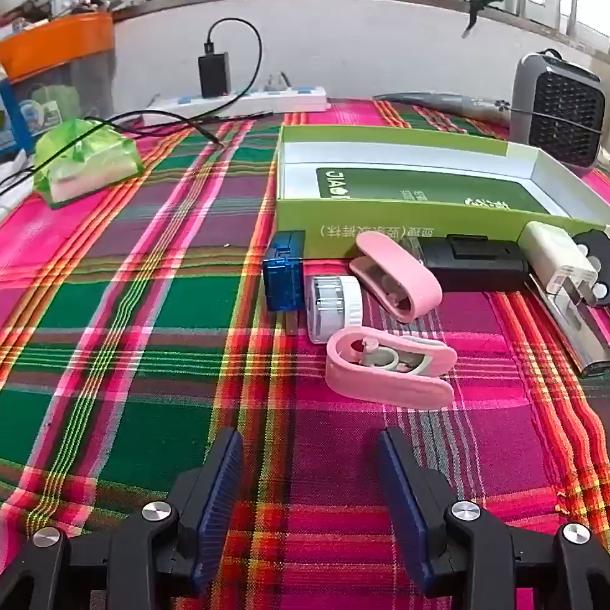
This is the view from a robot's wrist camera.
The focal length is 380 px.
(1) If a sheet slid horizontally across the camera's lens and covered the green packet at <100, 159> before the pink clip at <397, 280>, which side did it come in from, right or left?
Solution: left
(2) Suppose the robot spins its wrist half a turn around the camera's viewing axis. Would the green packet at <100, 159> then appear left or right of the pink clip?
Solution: right
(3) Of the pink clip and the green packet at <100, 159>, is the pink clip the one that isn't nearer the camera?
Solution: no
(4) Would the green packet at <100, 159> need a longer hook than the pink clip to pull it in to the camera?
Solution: yes
